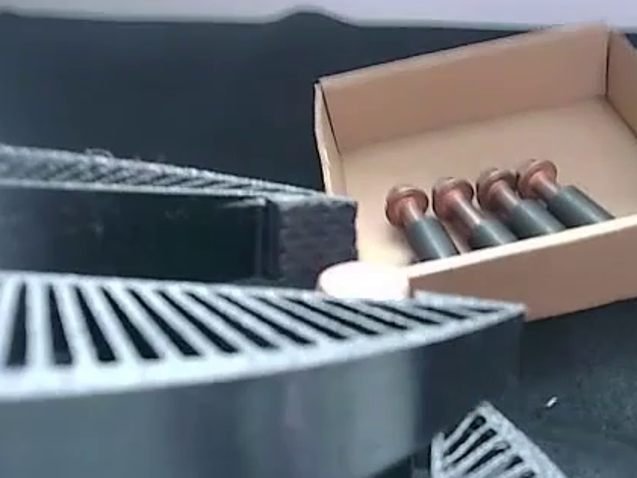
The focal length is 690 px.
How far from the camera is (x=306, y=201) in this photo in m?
0.111

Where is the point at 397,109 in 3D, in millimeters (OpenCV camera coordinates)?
(42, -70, 371)

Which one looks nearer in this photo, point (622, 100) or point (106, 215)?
point (106, 215)

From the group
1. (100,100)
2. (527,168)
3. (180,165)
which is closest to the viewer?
(527,168)

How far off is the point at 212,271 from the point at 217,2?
1.647 ft

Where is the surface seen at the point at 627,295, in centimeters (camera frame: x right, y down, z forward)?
(12.2, 2.2, 26.4)

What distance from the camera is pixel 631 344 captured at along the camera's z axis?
25.1cm

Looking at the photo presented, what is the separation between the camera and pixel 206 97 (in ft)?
1.637

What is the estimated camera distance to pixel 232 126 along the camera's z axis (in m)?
0.457

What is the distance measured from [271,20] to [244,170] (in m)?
0.198

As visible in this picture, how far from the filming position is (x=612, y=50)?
35.8 cm

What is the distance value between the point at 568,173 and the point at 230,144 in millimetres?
210

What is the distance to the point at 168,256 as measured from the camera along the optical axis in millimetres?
106

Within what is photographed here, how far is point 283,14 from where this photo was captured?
0.548 m

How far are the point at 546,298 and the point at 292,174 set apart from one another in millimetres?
181

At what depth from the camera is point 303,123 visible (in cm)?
44.0

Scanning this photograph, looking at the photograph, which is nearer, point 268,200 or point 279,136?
point 268,200

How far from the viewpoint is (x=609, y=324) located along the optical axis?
261 millimetres

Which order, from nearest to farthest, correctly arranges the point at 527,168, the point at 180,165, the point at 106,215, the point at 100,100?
1. the point at 106,215
2. the point at 527,168
3. the point at 180,165
4. the point at 100,100

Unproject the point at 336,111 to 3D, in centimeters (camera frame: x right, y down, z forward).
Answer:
(1.0, -6.7, 36.6)

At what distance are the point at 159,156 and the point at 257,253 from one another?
1.159 ft

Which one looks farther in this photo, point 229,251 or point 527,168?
point 527,168

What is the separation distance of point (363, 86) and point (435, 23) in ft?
0.537
